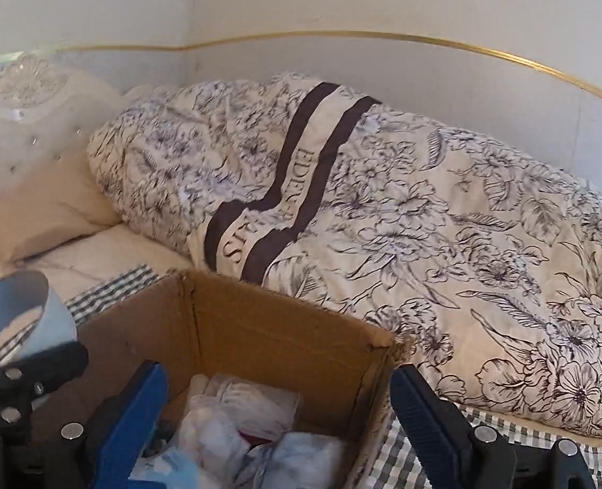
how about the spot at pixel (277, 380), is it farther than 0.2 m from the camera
yep
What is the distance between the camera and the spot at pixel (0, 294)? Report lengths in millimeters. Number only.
129
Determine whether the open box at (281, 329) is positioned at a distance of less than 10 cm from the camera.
nope
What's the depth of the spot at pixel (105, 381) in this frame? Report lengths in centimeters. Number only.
22.9
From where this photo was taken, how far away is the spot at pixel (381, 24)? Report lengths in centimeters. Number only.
94.7
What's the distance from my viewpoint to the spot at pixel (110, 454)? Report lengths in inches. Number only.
2.4
